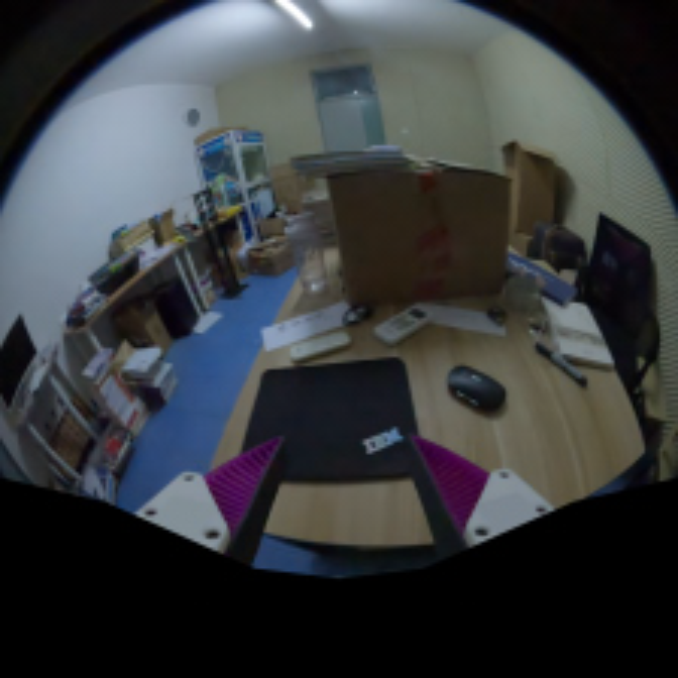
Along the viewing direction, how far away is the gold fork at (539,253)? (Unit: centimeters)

not in frame

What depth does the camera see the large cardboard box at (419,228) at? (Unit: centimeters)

49.4

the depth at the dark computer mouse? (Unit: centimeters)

35.4

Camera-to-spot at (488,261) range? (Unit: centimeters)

53.8

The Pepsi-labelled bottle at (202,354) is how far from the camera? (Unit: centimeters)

not in this picture

